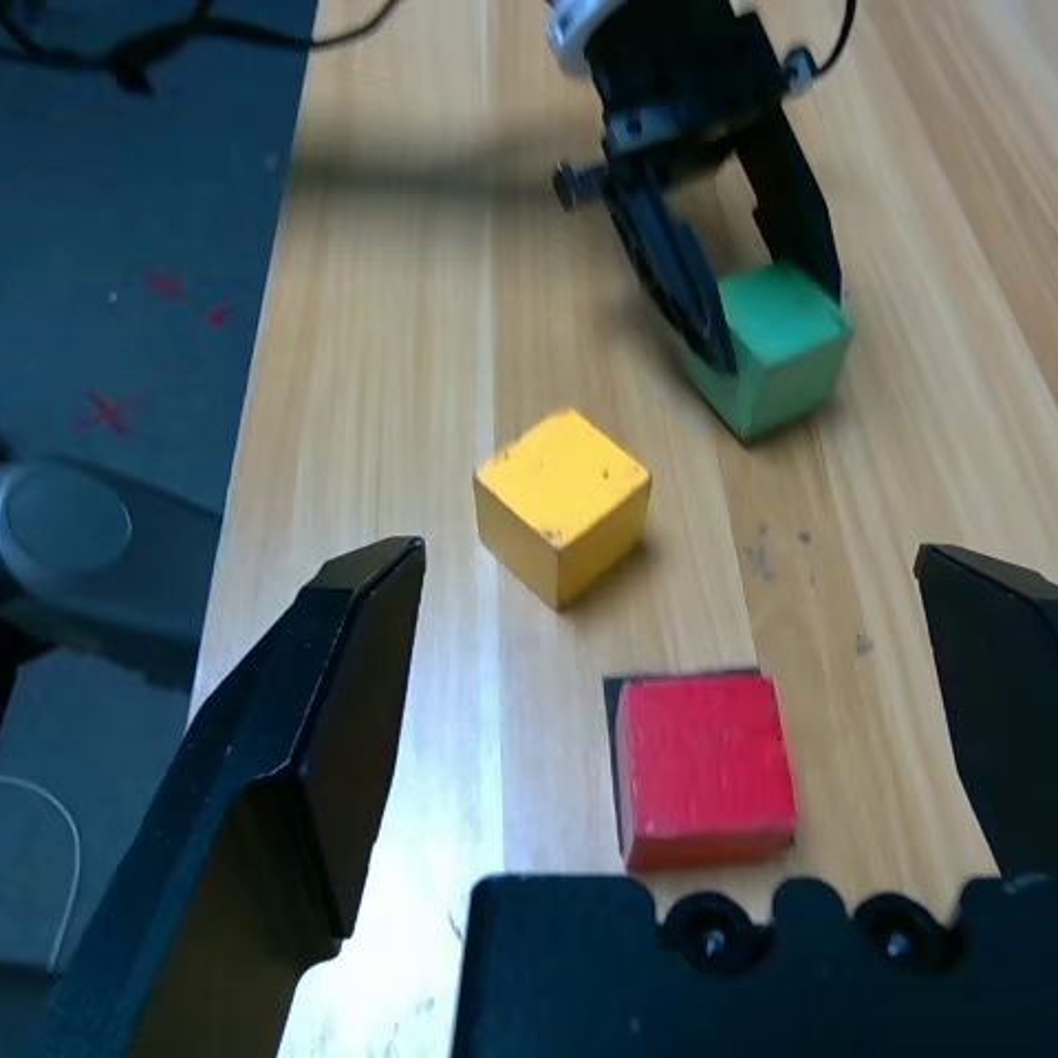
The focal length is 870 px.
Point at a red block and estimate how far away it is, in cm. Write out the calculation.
Location: (702, 754)
Endpoints: (698, 678), (712, 865)
Apparent size = sqrt((712 - 698)^2 + (865 - 678)^2) = 188 px
Real size: about 4.9 cm
Distance = focal length * real size / apparent size = 870 * 4.9 / 188 = 22.7 cm
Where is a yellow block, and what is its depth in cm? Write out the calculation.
Location: (558, 497)
Endpoints: (502, 562), (616, 448)
Apparent size = sqrt((616 - 502)^2 + (562 - 448)^2) = 161 px
Real size: about 5.2 cm
Distance = focal length * real size / apparent size = 870 * 5.2 / 161 = 28.1 cm
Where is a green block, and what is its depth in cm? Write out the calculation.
Location: (790, 325)
Endpoints: (710, 405), (823, 291)
Apparent size = sqrt((823 - 710)^2 + (405 - 291)^2) = 161 px
Real size: about 5.6 cm
Distance = focal length * real size / apparent size = 870 * 5.6 / 161 = 30.3 cm
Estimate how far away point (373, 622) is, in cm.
10.2
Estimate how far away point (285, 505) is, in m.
0.30
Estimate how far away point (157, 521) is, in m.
0.44
